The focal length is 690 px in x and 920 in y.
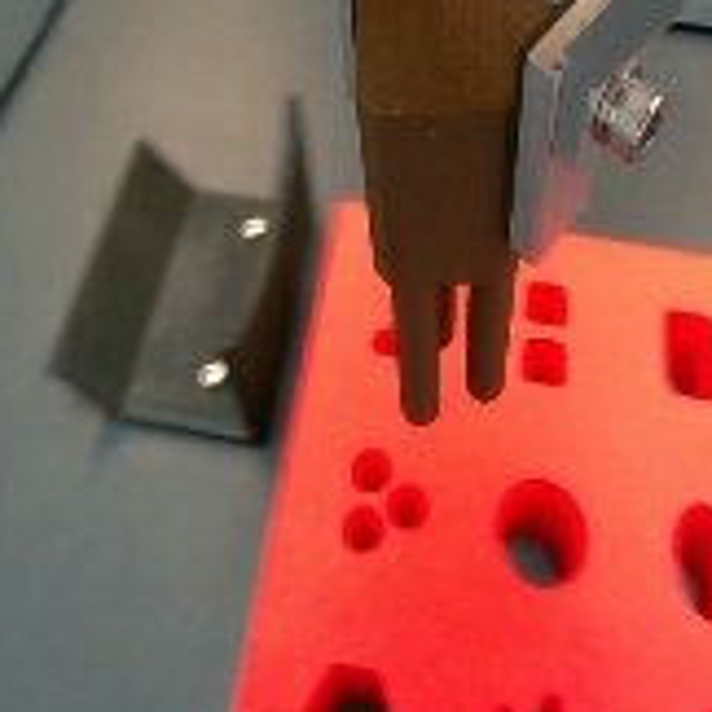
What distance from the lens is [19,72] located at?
49.1 centimetres

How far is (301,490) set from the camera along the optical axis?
0.985 feet

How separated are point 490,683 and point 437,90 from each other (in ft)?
0.635

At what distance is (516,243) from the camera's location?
0.476ft

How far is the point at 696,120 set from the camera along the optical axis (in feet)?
1.403

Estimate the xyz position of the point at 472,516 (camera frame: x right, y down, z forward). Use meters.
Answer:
(0.049, 0.050, 0.289)

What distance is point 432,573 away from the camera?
281 mm

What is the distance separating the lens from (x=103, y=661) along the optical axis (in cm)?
33.0

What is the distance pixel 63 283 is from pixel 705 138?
0.405m

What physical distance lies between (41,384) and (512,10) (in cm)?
33.3

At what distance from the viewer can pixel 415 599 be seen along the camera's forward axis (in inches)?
10.94

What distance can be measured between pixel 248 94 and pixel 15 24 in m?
0.170

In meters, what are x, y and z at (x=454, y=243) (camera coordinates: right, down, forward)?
(0.022, -0.019, 0.151)

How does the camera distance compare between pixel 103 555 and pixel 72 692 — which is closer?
pixel 72 692

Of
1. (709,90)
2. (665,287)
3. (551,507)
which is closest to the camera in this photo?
(551,507)

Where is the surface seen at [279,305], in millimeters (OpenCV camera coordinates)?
(-39, -20, 361)

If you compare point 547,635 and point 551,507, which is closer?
point 547,635

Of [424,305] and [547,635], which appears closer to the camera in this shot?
[424,305]

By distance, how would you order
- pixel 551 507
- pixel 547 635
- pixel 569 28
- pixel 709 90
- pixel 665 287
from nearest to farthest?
pixel 569 28 < pixel 547 635 < pixel 551 507 < pixel 665 287 < pixel 709 90

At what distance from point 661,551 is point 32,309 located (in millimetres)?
347

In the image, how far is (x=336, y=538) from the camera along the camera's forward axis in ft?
0.955

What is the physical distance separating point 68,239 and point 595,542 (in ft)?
1.082

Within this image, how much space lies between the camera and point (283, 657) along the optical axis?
0.275m
